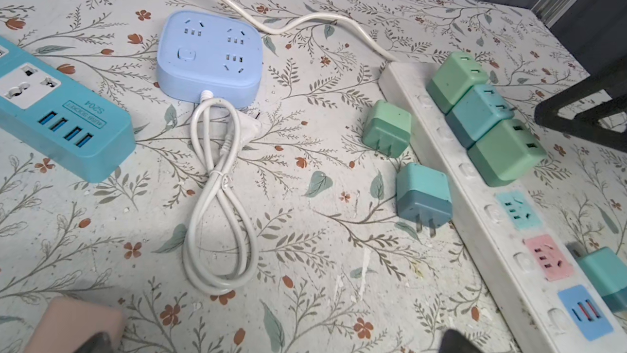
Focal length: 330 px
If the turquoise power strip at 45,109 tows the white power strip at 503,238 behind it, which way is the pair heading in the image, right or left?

left

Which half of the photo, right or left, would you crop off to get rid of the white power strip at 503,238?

right

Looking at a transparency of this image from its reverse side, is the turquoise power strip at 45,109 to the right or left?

right

